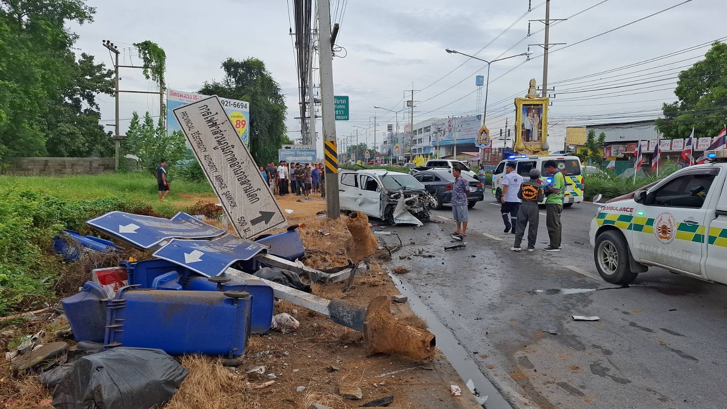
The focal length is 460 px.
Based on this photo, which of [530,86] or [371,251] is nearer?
[371,251]

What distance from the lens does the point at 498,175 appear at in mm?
20031

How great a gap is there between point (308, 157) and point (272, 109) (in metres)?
15.7

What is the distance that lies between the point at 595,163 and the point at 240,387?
4162 centimetres

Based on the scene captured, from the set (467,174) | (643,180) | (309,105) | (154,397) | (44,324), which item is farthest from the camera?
(309,105)

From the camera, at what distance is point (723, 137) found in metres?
15.5

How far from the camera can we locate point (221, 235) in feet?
21.2

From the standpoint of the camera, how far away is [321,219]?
1365cm

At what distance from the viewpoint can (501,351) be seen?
4520mm

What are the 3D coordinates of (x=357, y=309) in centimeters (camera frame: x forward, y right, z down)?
(441, -6, 101)

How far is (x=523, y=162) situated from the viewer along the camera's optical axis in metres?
18.1

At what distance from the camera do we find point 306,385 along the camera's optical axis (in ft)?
11.7

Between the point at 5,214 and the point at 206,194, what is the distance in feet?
52.5

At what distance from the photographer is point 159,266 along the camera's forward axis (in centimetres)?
464

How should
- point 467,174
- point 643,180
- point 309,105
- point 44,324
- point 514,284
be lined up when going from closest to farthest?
point 44,324
point 514,284
point 467,174
point 643,180
point 309,105

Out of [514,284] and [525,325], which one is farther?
[514,284]

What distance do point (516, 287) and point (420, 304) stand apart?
160cm

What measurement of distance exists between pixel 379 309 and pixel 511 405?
50.0 inches

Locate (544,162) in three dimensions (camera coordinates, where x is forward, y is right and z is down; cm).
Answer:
(1734, 684, -160)

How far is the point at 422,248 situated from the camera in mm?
10047

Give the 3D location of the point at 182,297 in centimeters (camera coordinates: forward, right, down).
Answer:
(361, -142, 73)

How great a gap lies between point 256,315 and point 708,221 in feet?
16.5

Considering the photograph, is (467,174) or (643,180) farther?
(643,180)
